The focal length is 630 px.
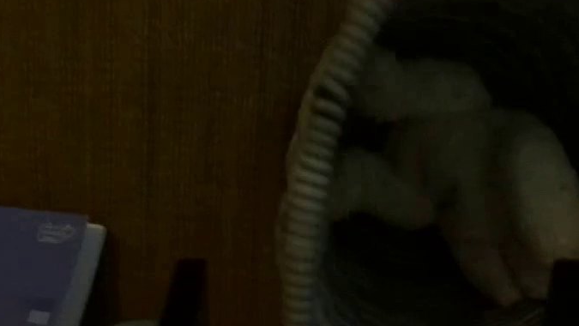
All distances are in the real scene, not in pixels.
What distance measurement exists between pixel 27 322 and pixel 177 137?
0.15 m

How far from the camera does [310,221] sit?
0.16 meters

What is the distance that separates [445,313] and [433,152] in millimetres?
101

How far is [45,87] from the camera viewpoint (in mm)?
406

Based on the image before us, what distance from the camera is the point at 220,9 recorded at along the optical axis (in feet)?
1.34

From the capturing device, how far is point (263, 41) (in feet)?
1.35

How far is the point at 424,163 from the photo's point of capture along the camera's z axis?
1.268 feet

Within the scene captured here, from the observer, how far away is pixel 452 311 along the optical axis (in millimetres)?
392

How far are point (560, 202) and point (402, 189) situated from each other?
0.10 meters

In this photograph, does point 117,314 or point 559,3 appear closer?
point 559,3

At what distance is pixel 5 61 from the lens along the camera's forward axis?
403 millimetres

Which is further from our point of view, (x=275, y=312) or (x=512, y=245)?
(x=275, y=312)

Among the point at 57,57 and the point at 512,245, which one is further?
the point at 57,57

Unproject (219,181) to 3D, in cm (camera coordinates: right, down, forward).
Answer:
(-4.7, 1.3, 41.6)

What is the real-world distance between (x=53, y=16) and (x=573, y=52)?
31.7 cm

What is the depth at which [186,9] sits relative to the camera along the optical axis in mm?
407

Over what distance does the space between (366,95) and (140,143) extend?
15.0 cm

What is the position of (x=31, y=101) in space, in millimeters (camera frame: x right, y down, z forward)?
(-168, -40, 406)

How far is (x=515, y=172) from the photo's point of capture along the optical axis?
337 millimetres

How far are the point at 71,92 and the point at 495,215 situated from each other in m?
0.27

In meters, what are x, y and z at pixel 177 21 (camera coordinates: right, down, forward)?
(-0.072, -0.089, 0.407)
